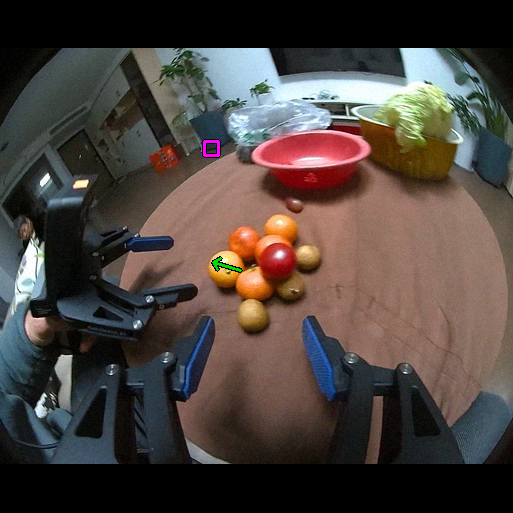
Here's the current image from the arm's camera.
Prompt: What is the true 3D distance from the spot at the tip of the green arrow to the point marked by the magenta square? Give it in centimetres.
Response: Around 269.2 cm.

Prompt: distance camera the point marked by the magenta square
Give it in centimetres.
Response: Around 224.3 cm.

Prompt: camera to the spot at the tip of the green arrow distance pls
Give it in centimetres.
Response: Around 19.6 cm.

